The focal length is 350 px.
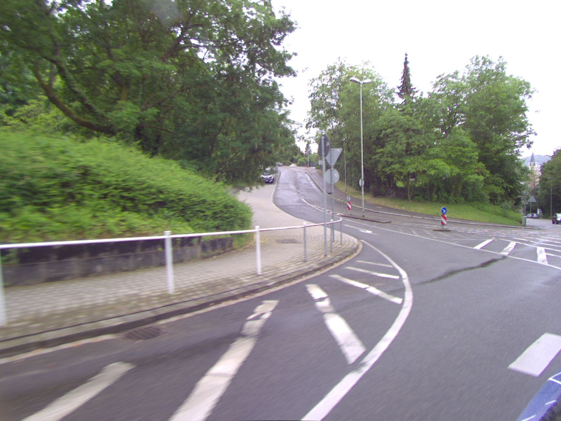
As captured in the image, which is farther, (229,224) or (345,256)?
(229,224)

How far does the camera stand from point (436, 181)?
1393 inches

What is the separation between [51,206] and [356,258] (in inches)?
297

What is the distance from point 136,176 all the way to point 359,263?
5.81 m

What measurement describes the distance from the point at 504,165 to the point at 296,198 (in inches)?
929

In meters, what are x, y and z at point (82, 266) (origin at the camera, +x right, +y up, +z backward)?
(-3.49, -0.94, -6.15)

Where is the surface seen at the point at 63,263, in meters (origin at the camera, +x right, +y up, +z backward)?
(-3.65, -0.86, -5.88)

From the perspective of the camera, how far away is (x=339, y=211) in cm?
3076

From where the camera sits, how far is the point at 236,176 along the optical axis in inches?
557

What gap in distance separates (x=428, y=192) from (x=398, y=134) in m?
7.31

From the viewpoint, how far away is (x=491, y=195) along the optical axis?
37.8 meters

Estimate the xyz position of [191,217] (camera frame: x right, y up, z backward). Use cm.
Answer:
(-237, -18, -934)

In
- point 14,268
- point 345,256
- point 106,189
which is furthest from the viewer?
point 345,256

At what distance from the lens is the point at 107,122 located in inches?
532

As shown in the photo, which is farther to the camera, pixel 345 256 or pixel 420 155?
pixel 420 155

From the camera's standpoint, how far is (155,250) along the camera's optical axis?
7.36 meters

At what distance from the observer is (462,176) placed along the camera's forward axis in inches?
1425

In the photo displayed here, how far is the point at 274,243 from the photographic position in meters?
12.2

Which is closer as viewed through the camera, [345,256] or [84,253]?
[84,253]

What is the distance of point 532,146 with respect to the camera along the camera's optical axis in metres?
34.9

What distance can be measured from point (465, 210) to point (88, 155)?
113ft

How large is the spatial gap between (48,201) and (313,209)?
2571cm

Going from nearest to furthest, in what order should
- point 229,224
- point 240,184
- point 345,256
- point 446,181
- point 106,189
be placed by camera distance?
point 106,189 → point 345,256 → point 229,224 → point 240,184 → point 446,181
